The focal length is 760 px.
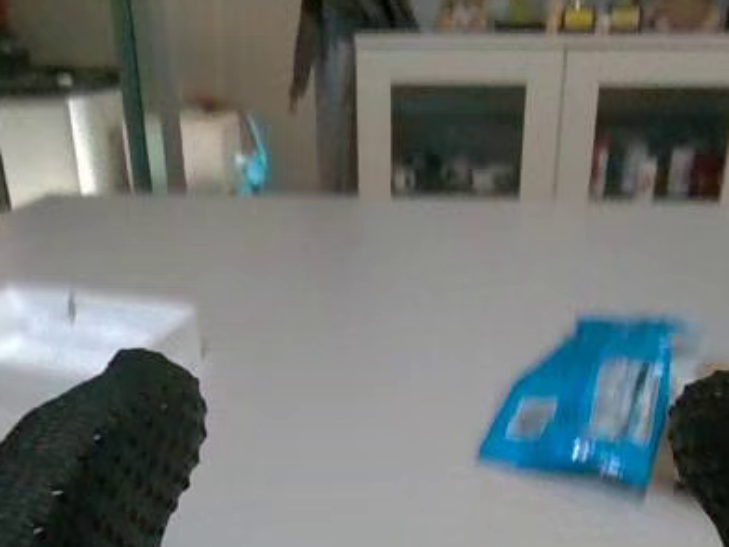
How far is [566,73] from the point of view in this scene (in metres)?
1.256

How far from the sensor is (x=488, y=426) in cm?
37.7

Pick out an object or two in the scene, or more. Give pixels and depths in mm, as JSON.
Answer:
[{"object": "blue packet", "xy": [586, 399], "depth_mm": 380}]

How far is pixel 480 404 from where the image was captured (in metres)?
0.399

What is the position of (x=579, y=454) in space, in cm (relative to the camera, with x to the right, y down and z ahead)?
(9.7, 8.2, 33.7)

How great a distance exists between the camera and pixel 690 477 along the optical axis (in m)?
0.101

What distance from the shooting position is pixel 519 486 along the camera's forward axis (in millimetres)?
327

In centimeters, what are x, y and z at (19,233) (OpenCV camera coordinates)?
(-36.5, -4.1, 81.7)

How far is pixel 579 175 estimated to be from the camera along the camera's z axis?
1301 mm

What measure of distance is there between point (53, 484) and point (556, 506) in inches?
11.05

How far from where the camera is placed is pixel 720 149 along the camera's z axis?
1.269 m

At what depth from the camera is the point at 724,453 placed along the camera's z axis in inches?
3.63

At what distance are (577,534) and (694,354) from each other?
0.199m

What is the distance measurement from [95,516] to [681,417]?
0.248 ft
